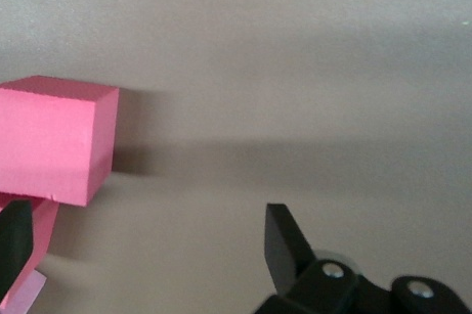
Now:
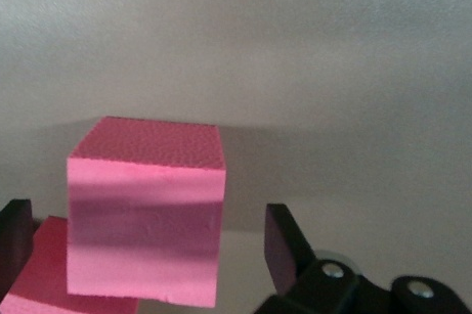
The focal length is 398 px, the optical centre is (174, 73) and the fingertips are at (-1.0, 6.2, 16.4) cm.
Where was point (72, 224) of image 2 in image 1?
out of view
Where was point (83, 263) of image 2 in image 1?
out of view
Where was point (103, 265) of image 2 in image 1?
[9, 169]
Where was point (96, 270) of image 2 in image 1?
[4, 172]
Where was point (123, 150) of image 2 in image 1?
[31, 88]
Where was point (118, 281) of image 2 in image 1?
[18, 181]
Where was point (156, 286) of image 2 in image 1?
[45, 186]
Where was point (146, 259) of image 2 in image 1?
[39, 165]
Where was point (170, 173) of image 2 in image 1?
[58, 102]
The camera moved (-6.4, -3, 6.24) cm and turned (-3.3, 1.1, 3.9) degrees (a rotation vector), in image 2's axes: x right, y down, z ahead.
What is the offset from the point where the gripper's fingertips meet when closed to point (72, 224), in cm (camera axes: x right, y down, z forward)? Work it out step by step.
In image 1: out of view, so can't triangulate
Depth by eye ~ 15.4 cm
Right of the camera = (x - centre x) * depth / focal length = (72 - 174) * 15.4 / 398 = -3.9 cm
Down from the camera = (y - centre y) * depth / focal length = (224 - 73) * 15.4 / 398 = 5.8 cm
From the fingertips = (right, down, depth) - fingertips = (-3.9, 5.8, 15.4) - (-1.0, 6.2, 16.4) = (-2.9, -0.4, -1.0) cm
If I closed now, would that point be between the fingertips? maybe
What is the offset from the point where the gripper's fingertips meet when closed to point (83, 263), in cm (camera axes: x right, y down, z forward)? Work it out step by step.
In image 1: out of view, so can't triangulate
Depth by eye ~ 15.7 cm
Right of the camera = (x - centre x) * depth / focal length = (83 - 174) * 15.7 / 398 = -3.6 cm
Down from the camera = (y - centre y) * depth / focal length = (263 - 73) * 15.7 / 398 = 7.5 cm
From the fingertips = (right, down, depth) - fingertips = (-3.6, 7.5, 15.7) - (-1.0, 6.2, 16.4) = (-2.6, 1.3, -0.7) cm
If I closed now, would that point be between the fingertips? maybe
